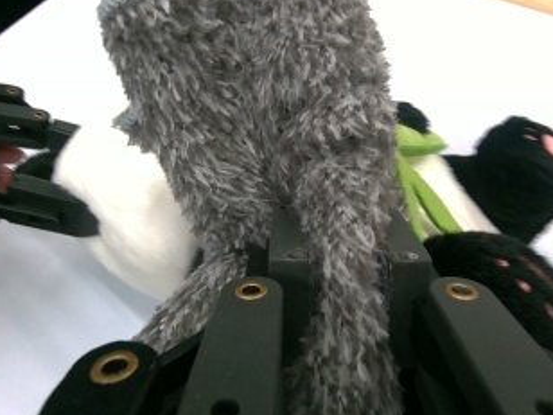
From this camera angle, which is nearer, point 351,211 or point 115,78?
point 351,211

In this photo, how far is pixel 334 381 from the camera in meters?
0.07

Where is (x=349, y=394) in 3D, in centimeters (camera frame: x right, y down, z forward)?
(1.3, 3.4, 7.0)

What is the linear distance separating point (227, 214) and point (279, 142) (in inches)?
0.88

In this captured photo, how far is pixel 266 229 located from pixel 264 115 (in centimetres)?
2.8

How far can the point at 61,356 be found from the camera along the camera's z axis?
24.9cm

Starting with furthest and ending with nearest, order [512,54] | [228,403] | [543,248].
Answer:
[512,54], [543,248], [228,403]

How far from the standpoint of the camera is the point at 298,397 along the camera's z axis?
0.07 m

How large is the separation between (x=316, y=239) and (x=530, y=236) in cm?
12.0

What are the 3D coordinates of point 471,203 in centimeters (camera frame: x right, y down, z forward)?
(8.1, -0.1, 15.7)

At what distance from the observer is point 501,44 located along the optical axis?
0.28 metres

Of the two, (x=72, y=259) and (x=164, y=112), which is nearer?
(x=164, y=112)

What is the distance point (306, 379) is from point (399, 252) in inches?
1.21

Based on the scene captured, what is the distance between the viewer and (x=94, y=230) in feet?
0.60

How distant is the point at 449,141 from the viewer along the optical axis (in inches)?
10.03

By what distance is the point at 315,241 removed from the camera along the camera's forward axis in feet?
0.27

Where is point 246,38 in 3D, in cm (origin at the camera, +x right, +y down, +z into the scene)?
(-0.7, -4.1, 9.4)

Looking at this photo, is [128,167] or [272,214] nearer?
[272,214]

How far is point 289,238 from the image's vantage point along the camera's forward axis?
0.278 ft

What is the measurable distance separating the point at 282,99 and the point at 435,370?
65mm

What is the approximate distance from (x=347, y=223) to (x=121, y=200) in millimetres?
123

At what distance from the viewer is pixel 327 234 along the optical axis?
0.266 ft

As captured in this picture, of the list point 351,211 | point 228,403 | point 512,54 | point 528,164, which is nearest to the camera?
point 228,403
